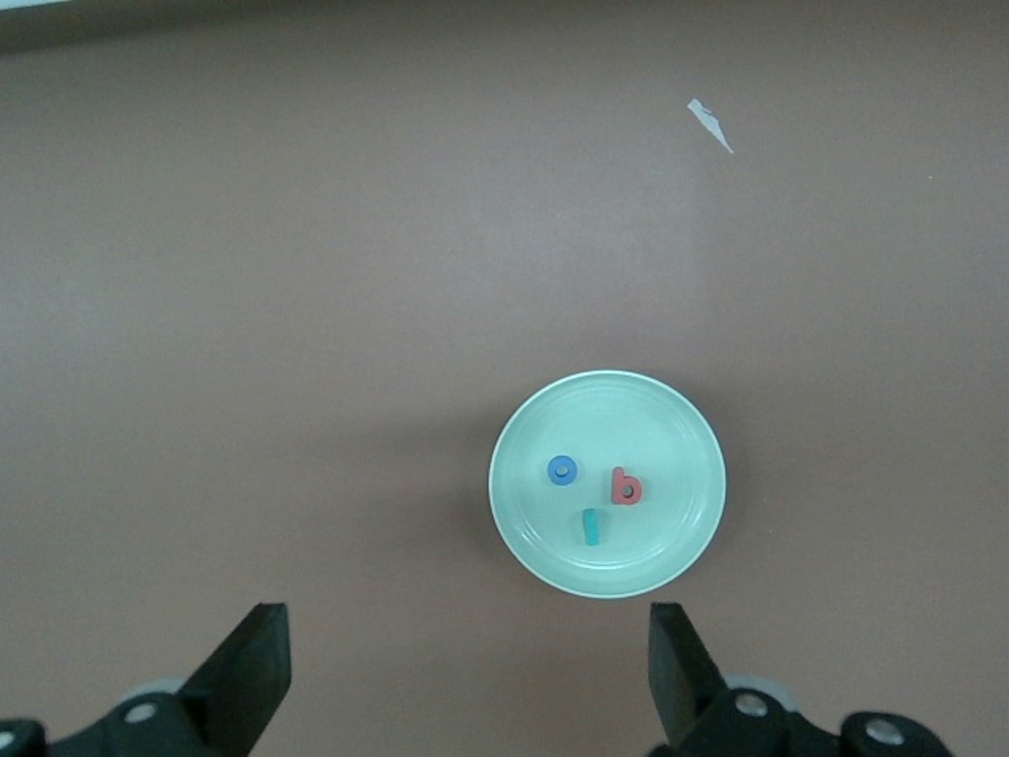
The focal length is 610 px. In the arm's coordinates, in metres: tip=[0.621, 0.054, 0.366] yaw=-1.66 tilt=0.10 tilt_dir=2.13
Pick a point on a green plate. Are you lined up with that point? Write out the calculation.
Green plate: pixel (678, 458)
Where the gripper would land: (529, 399)
Offset right in the image ≈ 0.126 m
Offset up in the image ≈ -0.054 m
Image right, in the arm's axes = (cos(yaw), sin(yaw)) = (cos(-1.66), sin(-1.66)) = (-0.089, -0.996)
Image up, in the arm's axes = (-sin(yaw), cos(yaw)) = (0.996, -0.089)
Move = offset right × image right + offset up × image up = 0.126 × (-0.089, -0.996) + (-0.054) × (0.996, -0.089) = (-0.065, -0.121) m
Goal = tip + move = (0.621, 0.054) + (-0.065, -0.121) = (0.556, -0.067) m
Length of the move = √((-0.065)² + (-0.121)²) = 0.137 m
Lined up (within 0.02 m)? 0.137 ≥ 0.02, so no
